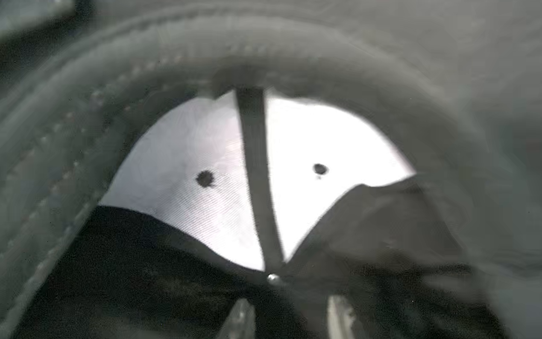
Operator: What's the camera depth reading for the spot at (245, 303)?
A: 15 centimetres
B: 9 centimetres
Robot: B
Operator: For this image, determine the depth of the spot at (38, 47).
A: 11 centimetres
B: 6 centimetres
C: 19 centimetres
D: 3 centimetres
Robot: B
Operator: How far does the camera sit from the spot at (327, 300)?
A: 18 centimetres
B: 8 centimetres
Robot: A
Operator: Straight-line distance, the spot at (323, 313) to the spot at (38, 47)?
A: 17 centimetres
B: 4 centimetres
C: 7 centimetres
D: 11 centimetres
Robot: A
Operator: Which of the two, the spot at (355, 334) or the spot at (323, 313), is further from the camera?
A: the spot at (355, 334)
B: the spot at (323, 313)
Robot: B
Operator: Please tell me the depth of the spot at (436, 9) as seen from the camera.
A: 3 centimetres
B: 6 centimetres
Robot: B
Operator: I'd like the distance from the camera to the spot at (13, 123).
A: 6 centimetres
B: 4 centimetres
Robot: A
Operator: Please estimate how far the spot at (436, 9) lies from the spot at (13, 123).
A: 6 centimetres
B: 9 centimetres
C: 4 centimetres
Robot: B
